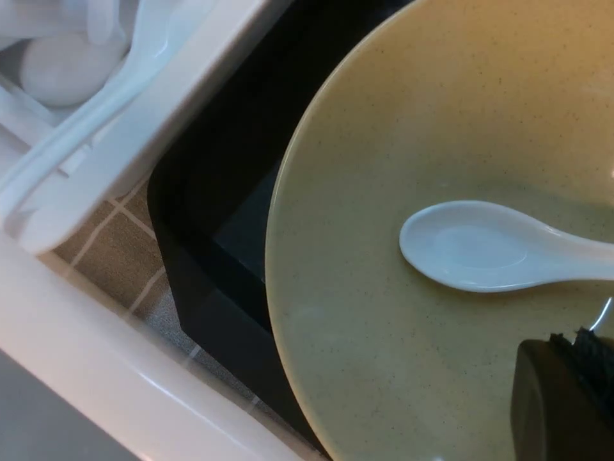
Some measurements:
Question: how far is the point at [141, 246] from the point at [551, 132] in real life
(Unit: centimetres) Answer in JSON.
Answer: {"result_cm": 20.8}

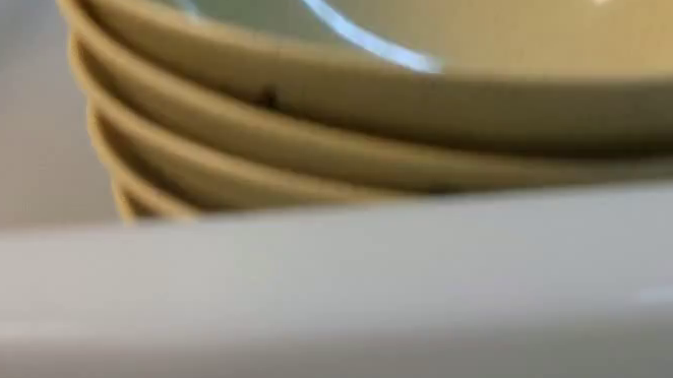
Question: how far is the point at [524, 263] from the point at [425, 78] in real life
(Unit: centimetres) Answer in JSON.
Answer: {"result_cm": 5.2}

